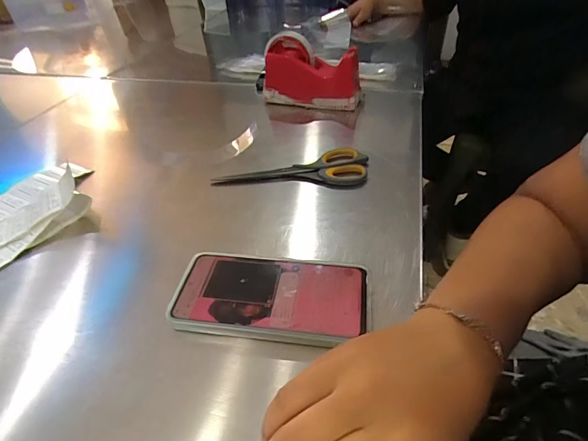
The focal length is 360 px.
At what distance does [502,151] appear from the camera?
1128 millimetres

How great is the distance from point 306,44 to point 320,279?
1.486 ft

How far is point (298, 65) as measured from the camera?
1.896 feet

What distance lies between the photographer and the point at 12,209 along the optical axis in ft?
1.392

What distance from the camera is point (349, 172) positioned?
451 mm

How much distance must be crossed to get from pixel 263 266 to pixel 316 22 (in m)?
1.054

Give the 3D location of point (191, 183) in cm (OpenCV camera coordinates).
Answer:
(-13.2, -4.7, 45.9)

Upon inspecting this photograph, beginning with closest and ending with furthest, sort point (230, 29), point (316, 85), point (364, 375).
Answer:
point (364, 375) → point (316, 85) → point (230, 29)

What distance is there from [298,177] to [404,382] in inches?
12.40

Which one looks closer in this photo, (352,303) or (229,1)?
(352,303)

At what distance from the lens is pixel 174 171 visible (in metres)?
0.470

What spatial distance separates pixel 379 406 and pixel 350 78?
0.579 metres

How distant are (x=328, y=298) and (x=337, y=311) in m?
0.014

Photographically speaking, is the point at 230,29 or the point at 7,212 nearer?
the point at 7,212

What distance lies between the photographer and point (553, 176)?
12.39 inches

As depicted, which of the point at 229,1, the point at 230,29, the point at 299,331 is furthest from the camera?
the point at 230,29

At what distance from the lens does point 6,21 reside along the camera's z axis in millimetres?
1260

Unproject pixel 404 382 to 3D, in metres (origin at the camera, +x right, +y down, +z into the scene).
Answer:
(0.054, 0.080, 0.175)

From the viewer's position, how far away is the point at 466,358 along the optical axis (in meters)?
0.191

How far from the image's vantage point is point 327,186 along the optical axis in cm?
43.5

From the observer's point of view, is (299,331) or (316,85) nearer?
(299,331)

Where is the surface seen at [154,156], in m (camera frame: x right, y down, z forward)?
(-0.390, -0.178, 0.991)

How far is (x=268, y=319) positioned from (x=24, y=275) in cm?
26.2
